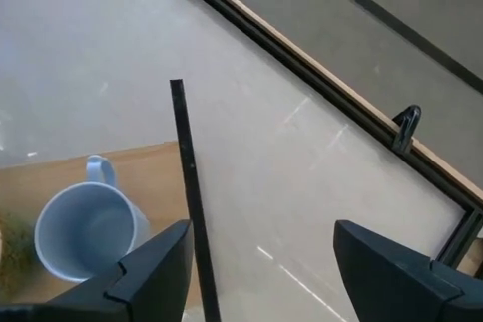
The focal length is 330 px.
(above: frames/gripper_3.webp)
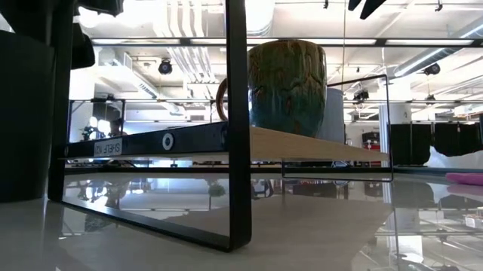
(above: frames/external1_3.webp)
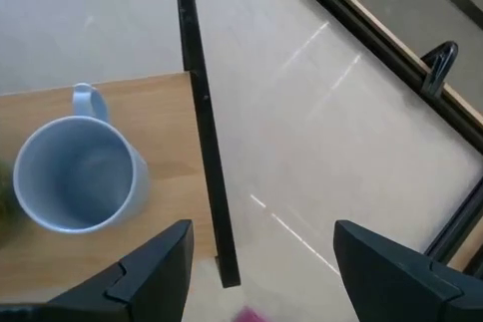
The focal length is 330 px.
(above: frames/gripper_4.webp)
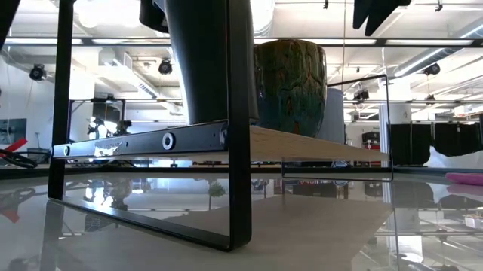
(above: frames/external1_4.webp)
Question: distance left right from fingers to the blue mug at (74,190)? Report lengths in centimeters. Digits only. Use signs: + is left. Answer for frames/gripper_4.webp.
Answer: 17.3

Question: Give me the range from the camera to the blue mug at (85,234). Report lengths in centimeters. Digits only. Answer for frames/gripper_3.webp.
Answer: 36.0

